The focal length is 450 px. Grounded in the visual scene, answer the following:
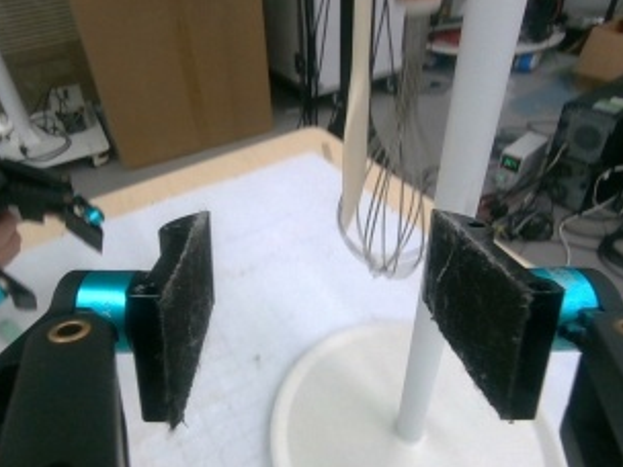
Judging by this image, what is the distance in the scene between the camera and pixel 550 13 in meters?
2.766

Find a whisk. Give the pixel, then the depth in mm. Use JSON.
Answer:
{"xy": [388, 203], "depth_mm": 578}

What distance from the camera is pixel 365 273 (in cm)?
48.9

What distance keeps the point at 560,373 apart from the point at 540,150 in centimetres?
145.0

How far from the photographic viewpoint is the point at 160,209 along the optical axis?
59.3 centimetres

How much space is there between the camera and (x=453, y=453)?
32.8cm

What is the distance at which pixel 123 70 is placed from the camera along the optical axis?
5.486 feet

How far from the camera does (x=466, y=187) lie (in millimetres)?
193

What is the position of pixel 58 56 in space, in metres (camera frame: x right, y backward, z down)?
(-1.268, -2.113, -0.890)

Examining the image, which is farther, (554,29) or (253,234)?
(554,29)

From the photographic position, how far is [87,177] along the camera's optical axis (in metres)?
1.854

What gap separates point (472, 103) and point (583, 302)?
11.4 cm

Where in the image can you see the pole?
[455,207]

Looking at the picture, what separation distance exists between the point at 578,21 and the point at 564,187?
173.0 centimetres

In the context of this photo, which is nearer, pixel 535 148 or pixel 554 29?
pixel 535 148

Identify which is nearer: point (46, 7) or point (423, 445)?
point (423, 445)

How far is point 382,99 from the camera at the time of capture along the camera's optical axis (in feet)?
7.958

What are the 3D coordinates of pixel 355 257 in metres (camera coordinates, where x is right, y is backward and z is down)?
(0.048, -0.506, 0.026)

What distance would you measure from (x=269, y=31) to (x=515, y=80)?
4.544 feet
